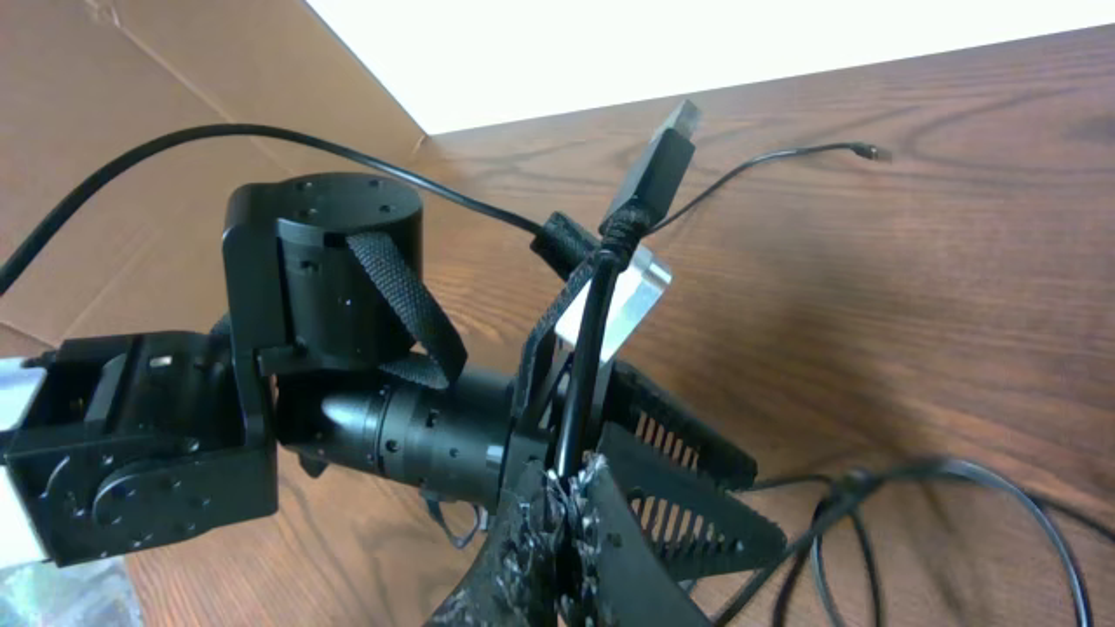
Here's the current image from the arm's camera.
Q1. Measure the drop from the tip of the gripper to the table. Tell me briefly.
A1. The fingertips are 10.6 inches off the table.

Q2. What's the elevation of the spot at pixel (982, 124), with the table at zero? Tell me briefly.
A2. Measured up from the table, the spot at pixel (982, 124) is at 0.0 inches.

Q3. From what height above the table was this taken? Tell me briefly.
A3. The camera is 13.6 inches above the table.

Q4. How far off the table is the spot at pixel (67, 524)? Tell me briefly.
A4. Measured up from the table, the spot at pixel (67, 524) is at 11.0 inches.

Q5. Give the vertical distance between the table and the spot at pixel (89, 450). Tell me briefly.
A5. Relative to the table, the height of the spot at pixel (89, 450) is 11.4 inches.

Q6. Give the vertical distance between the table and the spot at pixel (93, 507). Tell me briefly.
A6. Relative to the table, the height of the spot at pixel (93, 507) is 10.9 inches.

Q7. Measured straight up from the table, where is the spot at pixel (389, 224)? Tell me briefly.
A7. Measured up from the table, the spot at pixel (389, 224) is at 10.7 inches.

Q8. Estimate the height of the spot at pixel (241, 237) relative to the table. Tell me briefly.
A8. Measured up from the table, the spot at pixel (241, 237) is at 11.8 inches.

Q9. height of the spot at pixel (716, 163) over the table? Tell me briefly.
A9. Relative to the table, the height of the spot at pixel (716, 163) is 0.0 inches.

